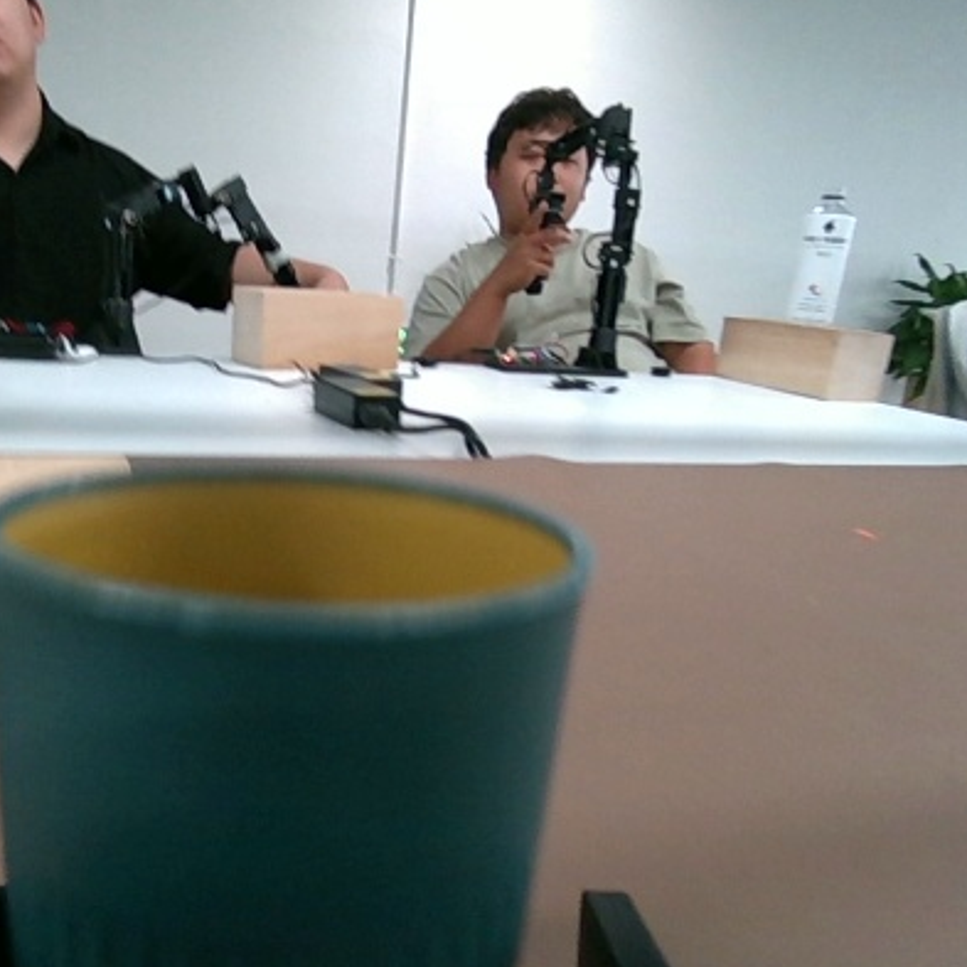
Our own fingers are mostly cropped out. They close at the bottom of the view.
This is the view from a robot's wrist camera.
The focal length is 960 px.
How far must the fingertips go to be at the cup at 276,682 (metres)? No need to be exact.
0.08

